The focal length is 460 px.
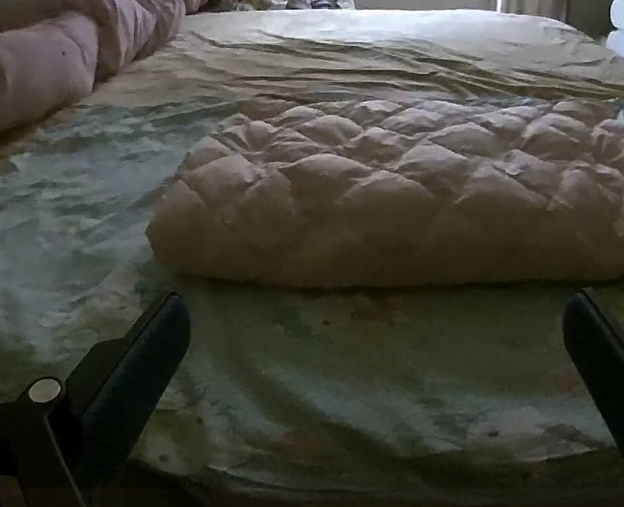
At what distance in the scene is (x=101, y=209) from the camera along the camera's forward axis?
1.791 feet

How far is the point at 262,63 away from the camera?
106.3cm

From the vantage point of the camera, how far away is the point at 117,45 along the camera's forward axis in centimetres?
102.6

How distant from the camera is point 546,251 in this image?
0.36 meters

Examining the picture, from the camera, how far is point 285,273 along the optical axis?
39.0 centimetres

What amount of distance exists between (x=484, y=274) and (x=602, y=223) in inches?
4.87

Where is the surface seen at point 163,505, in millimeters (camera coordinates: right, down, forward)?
(-102, 170, 262)

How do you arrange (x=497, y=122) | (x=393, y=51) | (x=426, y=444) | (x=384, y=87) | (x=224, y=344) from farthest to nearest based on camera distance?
(x=393, y=51) → (x=384, y=87) → (x=497, y=122) → (x=224, y=344) → (x=426, y=444)

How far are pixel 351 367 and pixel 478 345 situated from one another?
0.10 meters

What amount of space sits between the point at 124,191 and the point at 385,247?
1.262 ft

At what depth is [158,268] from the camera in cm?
43.6

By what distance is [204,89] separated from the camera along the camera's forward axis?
0.92m

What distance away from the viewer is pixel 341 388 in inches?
12.58

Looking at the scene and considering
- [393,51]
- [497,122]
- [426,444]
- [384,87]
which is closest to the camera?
[426,444]

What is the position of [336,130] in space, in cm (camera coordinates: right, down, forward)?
(2.6, -13.5, 49.1)

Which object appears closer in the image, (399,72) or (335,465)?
(335,465)

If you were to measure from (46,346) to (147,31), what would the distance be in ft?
3.60

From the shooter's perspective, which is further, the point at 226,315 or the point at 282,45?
the point at 282,45

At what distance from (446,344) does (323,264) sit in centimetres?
11.9

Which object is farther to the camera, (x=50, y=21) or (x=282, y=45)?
(x=282, y=45)

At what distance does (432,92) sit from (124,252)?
652mm

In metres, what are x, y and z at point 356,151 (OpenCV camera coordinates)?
(0.044, -0.101, 0.447)

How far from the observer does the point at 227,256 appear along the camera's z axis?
0.39m
